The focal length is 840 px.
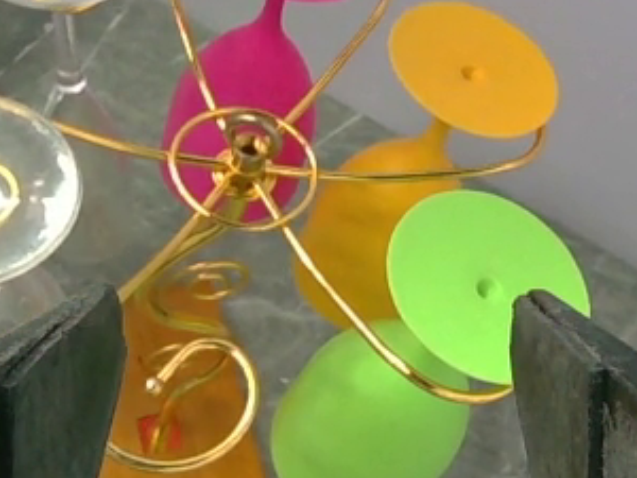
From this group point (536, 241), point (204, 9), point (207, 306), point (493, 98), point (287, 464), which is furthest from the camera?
point (204, 9)

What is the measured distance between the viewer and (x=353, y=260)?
1.351ft

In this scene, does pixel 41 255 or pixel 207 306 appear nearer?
pixel 41 255

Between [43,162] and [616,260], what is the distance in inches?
24.05

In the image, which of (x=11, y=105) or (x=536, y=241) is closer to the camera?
(x=11, y=105)

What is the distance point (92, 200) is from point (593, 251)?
0.44m

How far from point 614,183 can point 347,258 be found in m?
0.37

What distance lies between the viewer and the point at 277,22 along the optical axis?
0.40m

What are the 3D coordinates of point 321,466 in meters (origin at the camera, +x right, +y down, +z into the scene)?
(0.002, 0.098, 0.365)

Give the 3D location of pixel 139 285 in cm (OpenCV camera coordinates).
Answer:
(-8.0, 2.1, 37.8)

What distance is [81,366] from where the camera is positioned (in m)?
0.13

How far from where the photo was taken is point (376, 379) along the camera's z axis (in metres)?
0.33

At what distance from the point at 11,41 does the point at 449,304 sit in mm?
572

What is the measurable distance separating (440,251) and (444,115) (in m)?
0.06

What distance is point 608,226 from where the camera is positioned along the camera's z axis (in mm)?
736

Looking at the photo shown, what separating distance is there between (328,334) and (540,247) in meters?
0.36

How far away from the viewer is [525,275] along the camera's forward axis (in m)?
0.29

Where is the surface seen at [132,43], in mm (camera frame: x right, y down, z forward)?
(-167, -176, 752)

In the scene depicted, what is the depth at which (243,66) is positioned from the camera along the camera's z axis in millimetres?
405

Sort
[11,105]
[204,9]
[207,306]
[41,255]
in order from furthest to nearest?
[204,9]
[207,306]
[11,105]
[41,255]

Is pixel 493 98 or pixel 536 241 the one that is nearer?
pixel 536 241

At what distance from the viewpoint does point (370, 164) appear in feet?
1.29

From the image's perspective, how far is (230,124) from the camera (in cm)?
30.4
